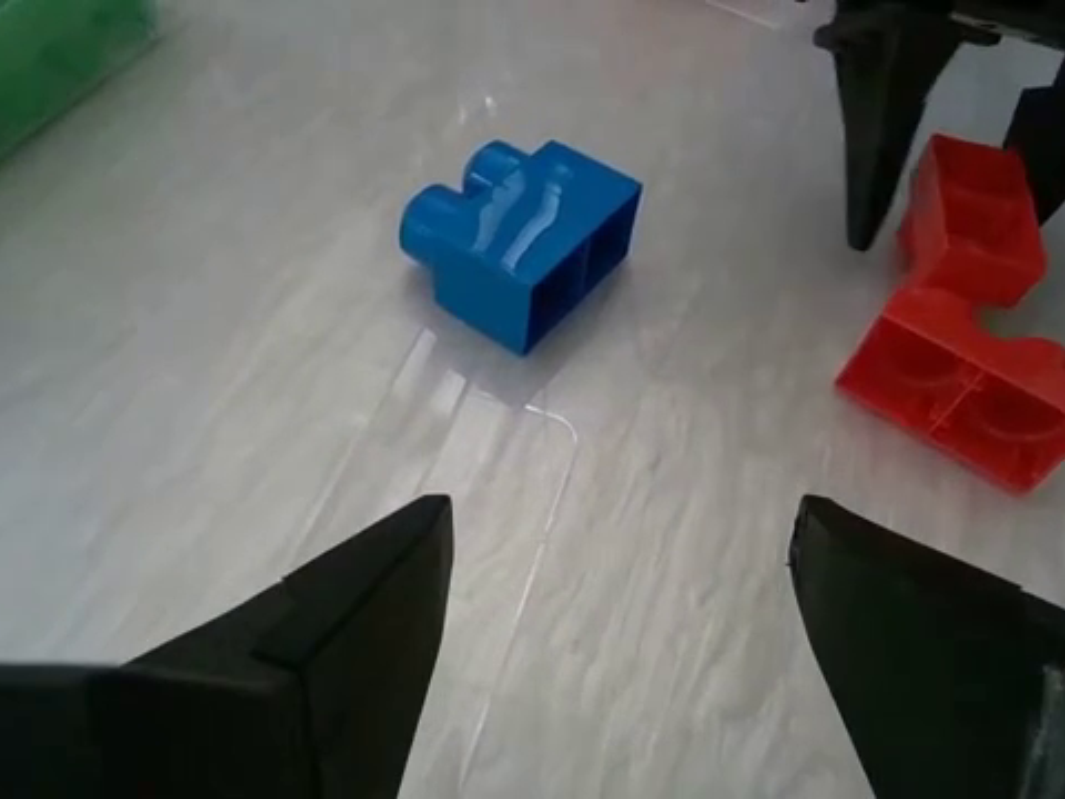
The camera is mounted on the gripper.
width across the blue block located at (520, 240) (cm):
7
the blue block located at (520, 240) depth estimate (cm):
21
